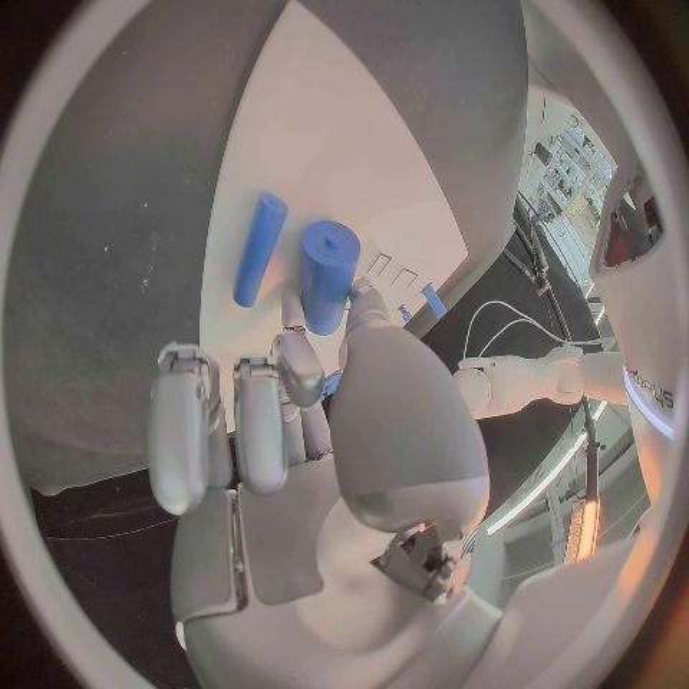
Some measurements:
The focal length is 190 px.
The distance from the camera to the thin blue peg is 8.1 centimeters.
